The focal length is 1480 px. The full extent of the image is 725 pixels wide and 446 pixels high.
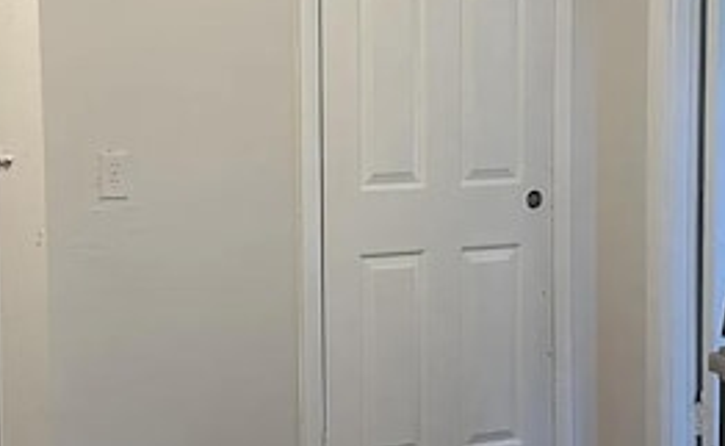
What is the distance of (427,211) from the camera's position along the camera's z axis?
4148 mm

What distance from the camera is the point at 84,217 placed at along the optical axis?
365 cm

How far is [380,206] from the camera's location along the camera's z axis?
4077 mm

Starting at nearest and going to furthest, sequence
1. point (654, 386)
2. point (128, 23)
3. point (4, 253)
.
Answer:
point (4, 253) → point (128, 23) → point (654, 386)

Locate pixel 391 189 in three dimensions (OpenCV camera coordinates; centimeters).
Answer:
(8, -9, 409)

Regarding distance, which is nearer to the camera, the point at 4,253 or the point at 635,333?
the point at 4,253

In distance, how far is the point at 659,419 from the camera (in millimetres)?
4317

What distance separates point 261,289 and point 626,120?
123 centimetres

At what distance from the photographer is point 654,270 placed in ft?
14.1

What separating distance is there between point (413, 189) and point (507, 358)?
59 cm

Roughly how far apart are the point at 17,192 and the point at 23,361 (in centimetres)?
33

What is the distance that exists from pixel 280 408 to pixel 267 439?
0.09 meters

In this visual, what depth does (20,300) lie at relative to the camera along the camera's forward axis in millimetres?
2808

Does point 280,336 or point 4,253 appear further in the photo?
point 280,336

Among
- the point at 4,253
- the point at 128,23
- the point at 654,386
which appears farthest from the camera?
the point at 654,386

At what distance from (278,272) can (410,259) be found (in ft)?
1.36

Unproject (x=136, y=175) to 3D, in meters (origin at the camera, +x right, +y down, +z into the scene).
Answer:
(-0.57, -0.12, 3.71)

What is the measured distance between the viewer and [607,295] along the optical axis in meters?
4.44

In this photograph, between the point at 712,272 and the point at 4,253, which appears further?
the point at 712,272

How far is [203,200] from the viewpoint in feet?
12.5

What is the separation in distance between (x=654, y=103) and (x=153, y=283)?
5.09ft

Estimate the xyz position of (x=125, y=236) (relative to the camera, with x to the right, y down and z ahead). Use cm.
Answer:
(-60, 4, 370)

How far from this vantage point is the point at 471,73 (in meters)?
4.18
